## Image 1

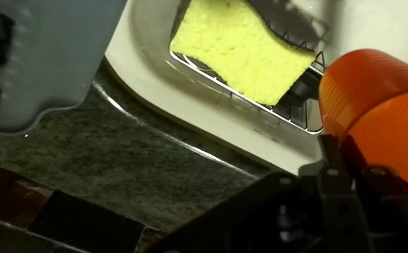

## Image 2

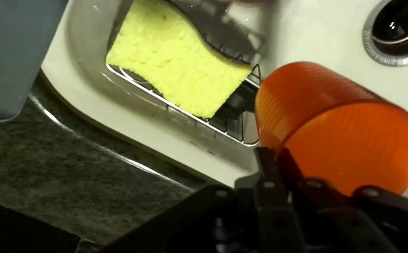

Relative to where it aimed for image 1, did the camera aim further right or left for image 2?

right

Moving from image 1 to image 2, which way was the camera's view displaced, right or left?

right

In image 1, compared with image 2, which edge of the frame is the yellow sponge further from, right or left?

left

